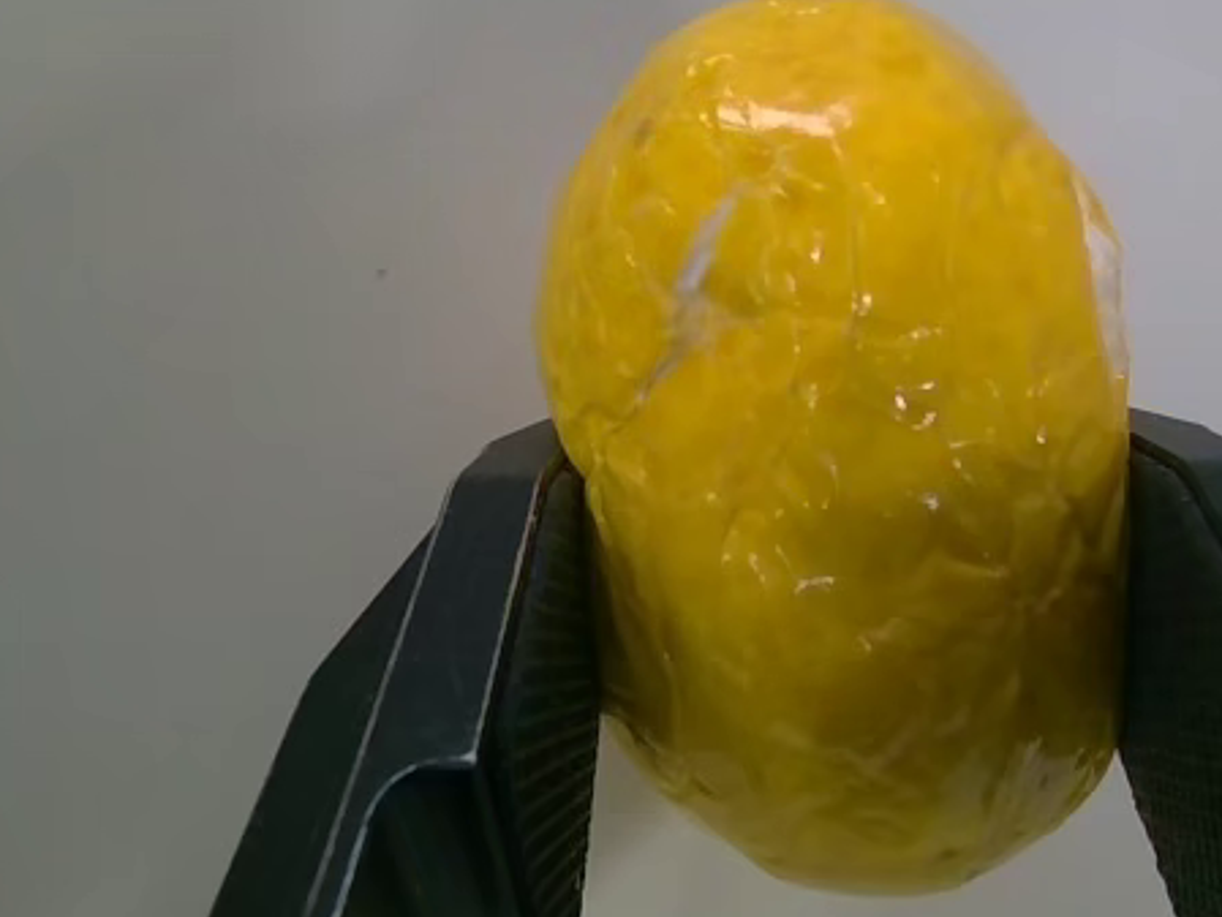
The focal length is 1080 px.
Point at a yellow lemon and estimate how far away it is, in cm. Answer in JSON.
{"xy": [831, 352], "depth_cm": 6.9}
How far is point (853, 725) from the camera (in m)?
0.071
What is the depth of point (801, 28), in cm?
8.0
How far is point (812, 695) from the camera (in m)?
0.071
